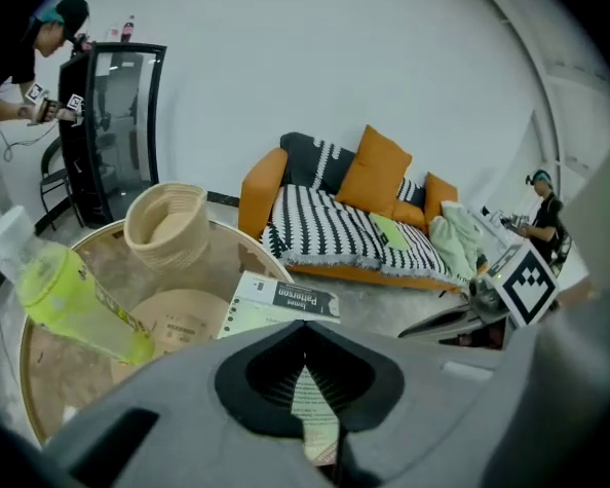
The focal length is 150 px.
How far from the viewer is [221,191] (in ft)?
3.544

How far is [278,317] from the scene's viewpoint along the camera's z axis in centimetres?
20.6

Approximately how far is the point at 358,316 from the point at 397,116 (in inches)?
50.61

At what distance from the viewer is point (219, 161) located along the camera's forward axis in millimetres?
933

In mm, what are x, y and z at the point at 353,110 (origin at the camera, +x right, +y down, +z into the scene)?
(296, -811, 748)

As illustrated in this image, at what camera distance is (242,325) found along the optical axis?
0.601 feet

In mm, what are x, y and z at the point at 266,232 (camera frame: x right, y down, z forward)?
(-131, -39, 518)

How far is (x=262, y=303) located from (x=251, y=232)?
34.3 cm

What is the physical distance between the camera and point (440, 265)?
0.759 metres

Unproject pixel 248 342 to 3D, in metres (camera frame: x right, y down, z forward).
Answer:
(-0.030, 0.052, 0.071)

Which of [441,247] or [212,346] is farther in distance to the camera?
[441,247]

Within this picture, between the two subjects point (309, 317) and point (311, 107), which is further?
point (311, 107)

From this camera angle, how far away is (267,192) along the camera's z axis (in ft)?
1.448

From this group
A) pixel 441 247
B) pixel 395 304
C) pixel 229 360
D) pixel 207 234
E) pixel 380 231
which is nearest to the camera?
pixel 229 360

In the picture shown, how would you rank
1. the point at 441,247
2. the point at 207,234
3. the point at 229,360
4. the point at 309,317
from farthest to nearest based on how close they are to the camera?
the point at 441,247
the point at 207,234
the point at 309,317
the point at 229,360

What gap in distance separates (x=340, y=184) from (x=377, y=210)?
11.49 inches

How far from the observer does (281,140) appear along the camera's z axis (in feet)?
2.703

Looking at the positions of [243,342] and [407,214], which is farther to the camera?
[407,214]

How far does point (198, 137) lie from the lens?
2.636 feet

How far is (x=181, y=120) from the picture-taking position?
2.320 feet

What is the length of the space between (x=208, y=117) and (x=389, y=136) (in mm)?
1183

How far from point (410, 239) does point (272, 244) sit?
0.804 metres

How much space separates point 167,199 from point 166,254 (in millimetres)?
171
